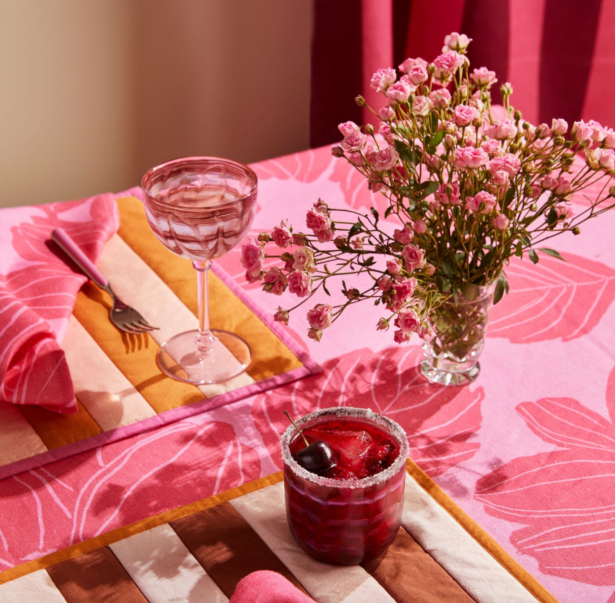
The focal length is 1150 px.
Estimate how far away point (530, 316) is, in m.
1.011
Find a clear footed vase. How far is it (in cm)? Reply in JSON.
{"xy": [456, 338], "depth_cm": 91.4}
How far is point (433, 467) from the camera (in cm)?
85.2
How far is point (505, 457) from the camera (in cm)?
86.2
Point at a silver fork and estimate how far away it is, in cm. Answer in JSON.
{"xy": [92, 272], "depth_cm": 103.1}
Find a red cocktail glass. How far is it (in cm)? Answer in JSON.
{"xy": [349, 499], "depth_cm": 73.6}
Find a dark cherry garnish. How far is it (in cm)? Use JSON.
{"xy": [314, 454], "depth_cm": 74.7}
